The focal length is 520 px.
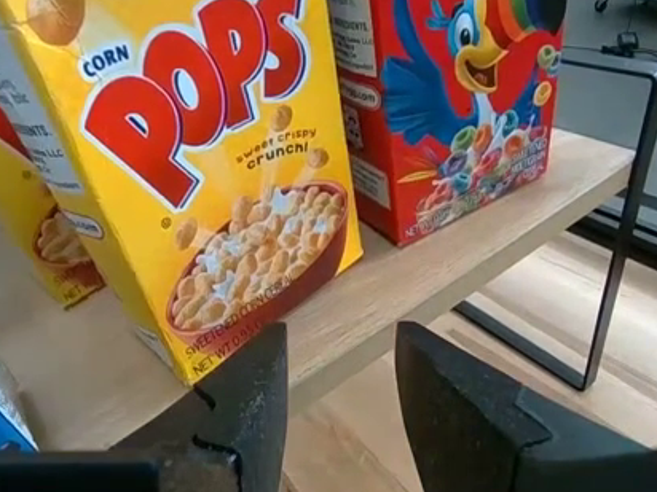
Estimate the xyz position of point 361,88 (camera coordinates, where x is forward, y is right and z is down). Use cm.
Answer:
(15.2, 0.9, -4.6)

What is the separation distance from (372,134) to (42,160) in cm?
9.4

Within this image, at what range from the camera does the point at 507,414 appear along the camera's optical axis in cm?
6.6

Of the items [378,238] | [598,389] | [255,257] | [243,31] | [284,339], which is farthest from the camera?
[598,389]

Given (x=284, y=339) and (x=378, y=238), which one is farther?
(x=378, y=238)

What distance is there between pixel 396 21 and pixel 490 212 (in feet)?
0.267

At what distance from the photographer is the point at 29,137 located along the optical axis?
10.0 centimetres

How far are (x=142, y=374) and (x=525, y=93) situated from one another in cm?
15.3

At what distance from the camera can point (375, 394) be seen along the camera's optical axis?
31.1 cm

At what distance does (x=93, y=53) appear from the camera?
0.095 m

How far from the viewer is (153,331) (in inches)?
5.15

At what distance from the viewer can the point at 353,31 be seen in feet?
0.466

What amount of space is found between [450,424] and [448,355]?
13 mm

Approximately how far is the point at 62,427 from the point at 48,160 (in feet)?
0.262

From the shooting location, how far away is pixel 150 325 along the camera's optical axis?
0.425ft

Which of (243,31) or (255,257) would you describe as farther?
(255,257)

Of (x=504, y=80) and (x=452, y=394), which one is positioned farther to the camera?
(x=504, y=80)

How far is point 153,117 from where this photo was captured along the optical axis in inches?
4.27

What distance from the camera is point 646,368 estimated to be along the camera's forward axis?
299 millimetres

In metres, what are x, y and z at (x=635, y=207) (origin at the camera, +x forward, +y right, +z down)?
(0.225, 0.130, -0.016)

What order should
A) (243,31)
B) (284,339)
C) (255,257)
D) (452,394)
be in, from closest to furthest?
(452,394) → (284,339) → (243,31) → (255,257)

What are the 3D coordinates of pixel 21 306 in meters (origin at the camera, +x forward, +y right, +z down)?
(0.187, -0.116, 0.023)

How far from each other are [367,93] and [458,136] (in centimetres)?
3.6
